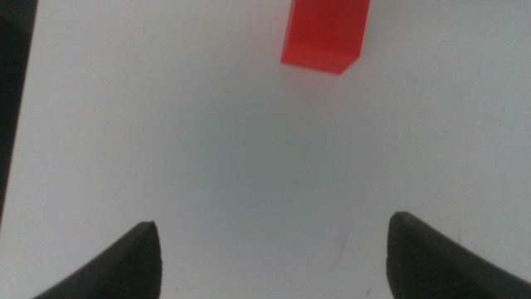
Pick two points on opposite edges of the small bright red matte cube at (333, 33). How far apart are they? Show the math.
Actual span ≈ 5.1 cm
Edges: (287, 25), (362, 39)
Span in the image = √((362 - 287)² + (39 - 25)²) = 76 px
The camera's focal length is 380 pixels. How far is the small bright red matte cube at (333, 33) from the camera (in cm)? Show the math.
Distance from the camera = focal length · actual span / span in the image = 380 · 5.1 / 76 = 25.5 cm
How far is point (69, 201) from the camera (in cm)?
28.4
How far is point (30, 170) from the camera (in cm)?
28.3
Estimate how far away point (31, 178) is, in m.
0.283
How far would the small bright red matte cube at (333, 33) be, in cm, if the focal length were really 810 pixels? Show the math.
Distance from the camera = focal length · actual span / span in the image = 810 · 5.1 / 76 = 54.4 cm
